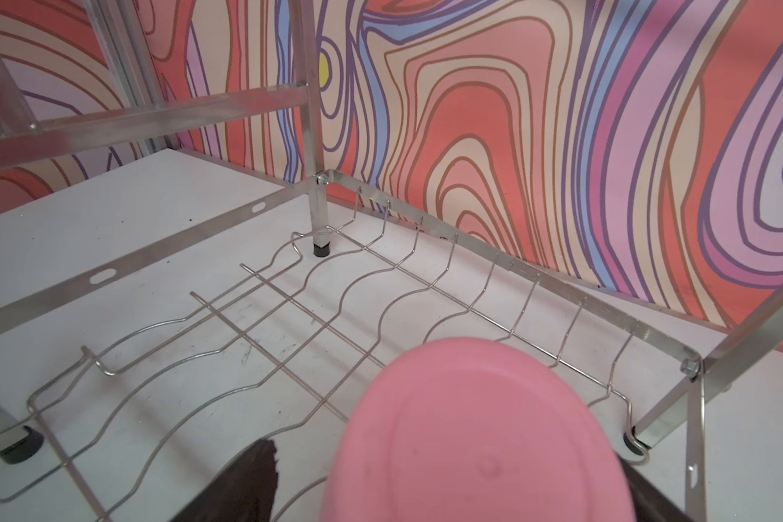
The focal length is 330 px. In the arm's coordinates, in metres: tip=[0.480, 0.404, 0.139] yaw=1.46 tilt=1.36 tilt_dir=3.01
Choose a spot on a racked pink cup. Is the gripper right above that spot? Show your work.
Racked pink cup: pixel (475, 470)
Where the gripper would land: (418, 456)
Gap right in the picture ≈ 0.009 m
Gap up in the picture ≈ -0.014 m
Picture right, in the arm's axes = (cos(yaw), sin(yaw)) = (cos(1.46), sin(1.46)) = (0.111, 0.994)
Picture up, in the arm's axes = (-sin(yaw), cos(yaw)) = (-0.994, 0.111)
Move = gap right × picture right + gap up × picture up = 0.009 × (0.111, 0.994) + (-0.014) × (-0.994, 0.111) = (0.015, 0.007) m
Goal = tip + move = (0.480, 0.404) + (0.015, 0.007) = (0.495, 0.411) m
Length of the move = √(0.015² + 0.007²) = 0.017 m
Lined up (within 0.02 m)? 0.017 < 0.02, so yes
